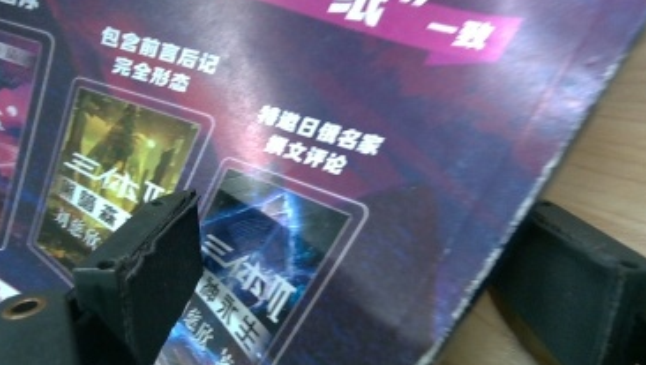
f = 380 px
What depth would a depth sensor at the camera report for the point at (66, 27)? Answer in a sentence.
From where the picture was taken, the point at (66, 27) is about 12.5 centimeters away.
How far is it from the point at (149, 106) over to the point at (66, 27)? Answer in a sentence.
The distance from the point at (149, 106) to the point at (66, 27) is 5.2 centimeters.
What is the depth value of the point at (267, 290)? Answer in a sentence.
The point at (267, 290) lies at roughly 8.7 centimeters from the camera.
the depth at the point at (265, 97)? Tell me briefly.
The scene depth at the point at (265, 97) is 9.5 centimeters.
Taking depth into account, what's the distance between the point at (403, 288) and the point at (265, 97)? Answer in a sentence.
The distance of the point at (403, 288) from the point at (265, 97) is about 5.5 centimeters.
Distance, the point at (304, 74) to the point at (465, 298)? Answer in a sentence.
distance from the point at (304, 74) to the point at (465, 298) is roughly 6.2 centimeters
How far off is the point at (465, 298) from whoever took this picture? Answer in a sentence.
The point at (465, 298) lies at roughly 7.7 centimeters from the camera.
